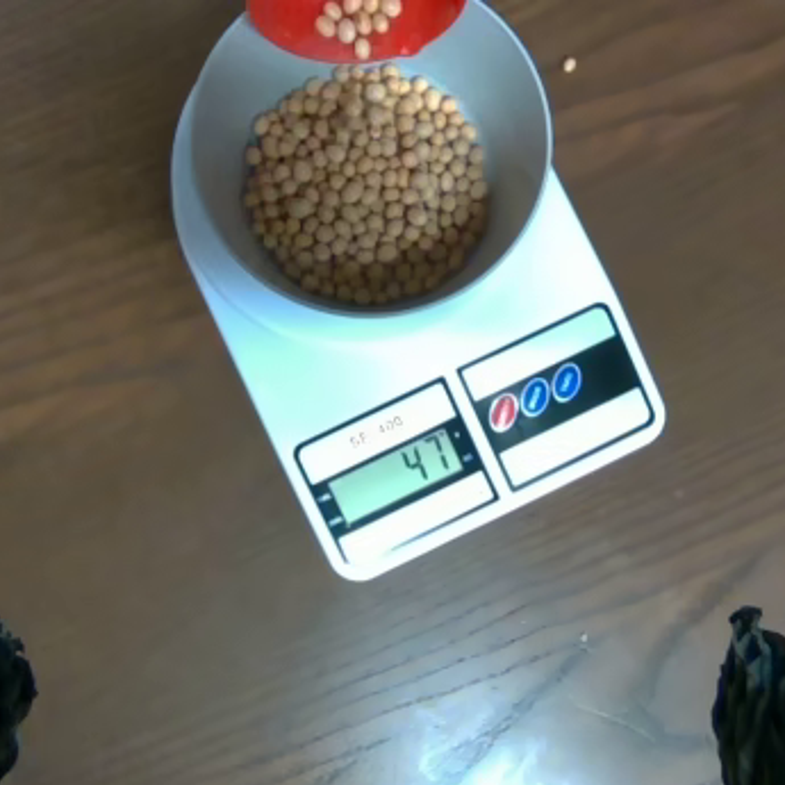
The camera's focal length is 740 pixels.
* **lateral correction for the red scoop:** left
* **the scale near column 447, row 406 separation from fingertips (centimeters):** 20.9
* **the bowl near column 476, row 67 forward distance from tips along the tool axis (centimeters):** 22.1
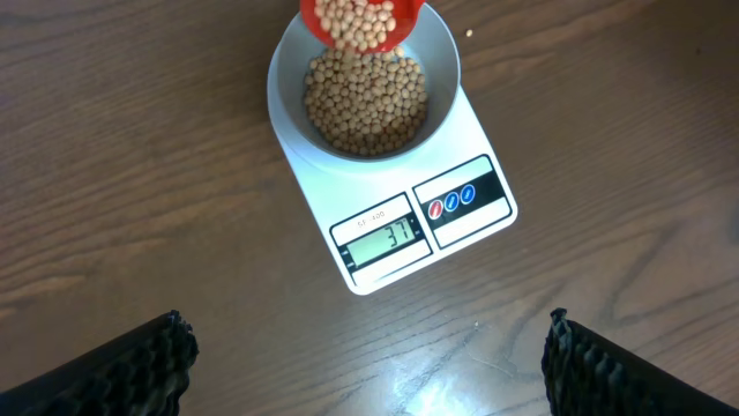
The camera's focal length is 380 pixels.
* **lateral correction for the display:** right
* **the bowl near column 430, row 46 separation from fingertips (centimeters):** 23.1
* **the red scoop forward distance from tips along the tool axis (centimeters):** 15.7
